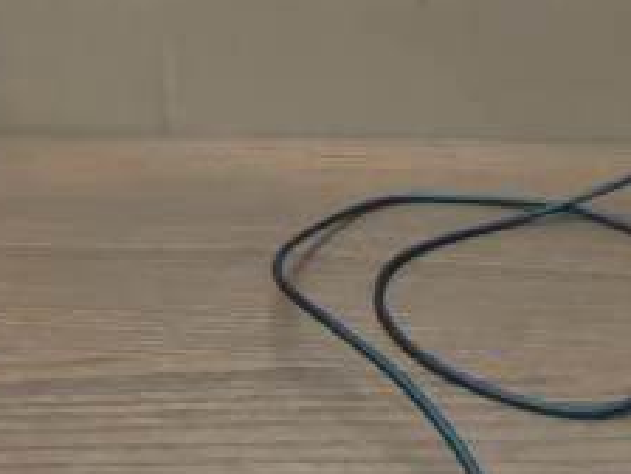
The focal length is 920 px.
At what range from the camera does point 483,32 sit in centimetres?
59.3

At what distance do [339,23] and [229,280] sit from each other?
0.211 m

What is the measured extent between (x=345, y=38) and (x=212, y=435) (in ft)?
1.038

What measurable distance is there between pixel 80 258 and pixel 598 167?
12.86 inches

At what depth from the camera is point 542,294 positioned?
46.0 cm

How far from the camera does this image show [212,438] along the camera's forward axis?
375mm

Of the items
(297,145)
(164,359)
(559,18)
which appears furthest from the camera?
(297,145)

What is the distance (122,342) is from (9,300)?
0.247ft

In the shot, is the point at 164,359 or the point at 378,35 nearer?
the point at 164,359

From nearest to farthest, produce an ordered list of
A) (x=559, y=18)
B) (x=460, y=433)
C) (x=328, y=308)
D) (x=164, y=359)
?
(x=460, y=433) → (x=164, y=359) → (x=328, y=308) → (x=559, y=18)

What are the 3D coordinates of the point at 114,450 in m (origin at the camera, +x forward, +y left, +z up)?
(0.372, 0.081, -0.085)

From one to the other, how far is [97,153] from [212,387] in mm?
270

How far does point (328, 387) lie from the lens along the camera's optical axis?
1.319ft

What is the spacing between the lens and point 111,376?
41.1 centimetres

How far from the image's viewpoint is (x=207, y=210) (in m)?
0.547

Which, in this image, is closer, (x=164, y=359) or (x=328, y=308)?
(x=164, y=359)

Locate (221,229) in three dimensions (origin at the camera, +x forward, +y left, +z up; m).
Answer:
(0.525, 0.054, 0.005)

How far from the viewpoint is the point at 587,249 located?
49.8cm

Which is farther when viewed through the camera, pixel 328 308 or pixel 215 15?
pixel 215 15

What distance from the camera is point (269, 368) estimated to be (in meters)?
0.415

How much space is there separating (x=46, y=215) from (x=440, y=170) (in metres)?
0.247

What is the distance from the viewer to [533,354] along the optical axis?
1.374 feet

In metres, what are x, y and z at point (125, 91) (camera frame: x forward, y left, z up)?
(0.637, 0.133, 0.102)
